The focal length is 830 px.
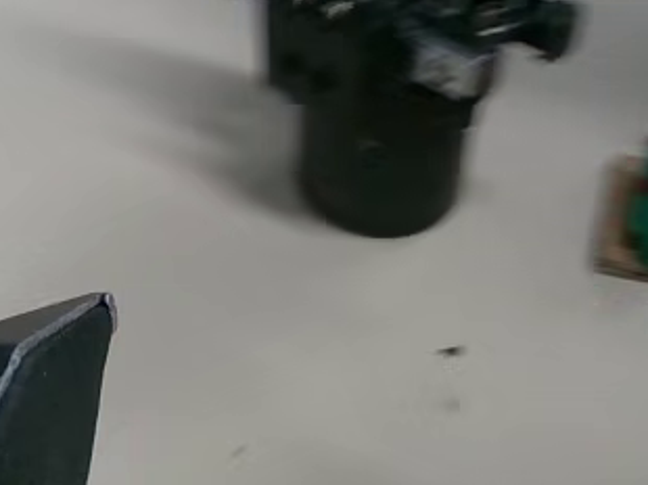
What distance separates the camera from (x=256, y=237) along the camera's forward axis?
223 millimetres

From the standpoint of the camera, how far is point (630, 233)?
21.8 cm

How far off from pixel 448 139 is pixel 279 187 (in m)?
0.058

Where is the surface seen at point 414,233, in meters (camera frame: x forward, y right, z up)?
(0.224, 0.025, 0.003)

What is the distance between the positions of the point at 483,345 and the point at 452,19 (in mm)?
76

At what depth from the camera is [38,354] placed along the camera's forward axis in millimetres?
77

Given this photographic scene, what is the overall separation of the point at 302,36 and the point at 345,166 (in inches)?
1.39

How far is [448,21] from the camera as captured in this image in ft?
0.575

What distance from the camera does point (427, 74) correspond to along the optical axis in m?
0.179

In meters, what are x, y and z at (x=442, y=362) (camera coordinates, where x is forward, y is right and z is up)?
(0.190, 0.027, -0.028)

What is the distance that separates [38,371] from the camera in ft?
0.250

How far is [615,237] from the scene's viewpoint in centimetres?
21.7

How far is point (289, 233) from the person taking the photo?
0.224 metres

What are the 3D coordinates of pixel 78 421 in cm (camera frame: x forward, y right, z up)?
(8.7, -2.7, -1.9)

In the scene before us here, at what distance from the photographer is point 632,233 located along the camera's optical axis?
217mm

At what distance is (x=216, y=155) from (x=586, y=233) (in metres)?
0.110
